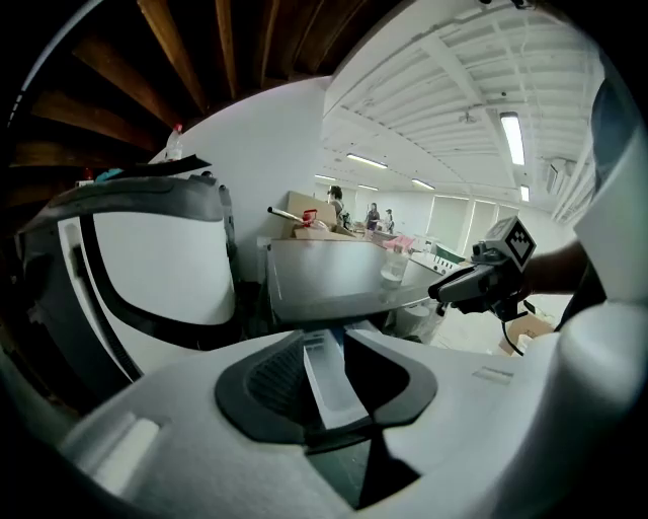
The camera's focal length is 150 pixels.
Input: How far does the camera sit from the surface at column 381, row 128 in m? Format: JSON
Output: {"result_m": 2.21}
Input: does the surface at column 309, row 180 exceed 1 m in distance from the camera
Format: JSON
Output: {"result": true}
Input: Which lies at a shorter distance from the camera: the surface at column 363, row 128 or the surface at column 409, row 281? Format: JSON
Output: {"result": "surface at column 409, row 281"}
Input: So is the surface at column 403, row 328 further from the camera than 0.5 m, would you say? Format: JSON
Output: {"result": false}
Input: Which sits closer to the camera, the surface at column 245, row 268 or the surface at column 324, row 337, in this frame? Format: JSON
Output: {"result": "surface at column 324, row 337"}
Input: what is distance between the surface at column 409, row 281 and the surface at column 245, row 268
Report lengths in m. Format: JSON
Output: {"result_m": 1.63}
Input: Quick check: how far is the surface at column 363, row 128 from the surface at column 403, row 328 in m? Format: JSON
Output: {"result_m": 3.06}
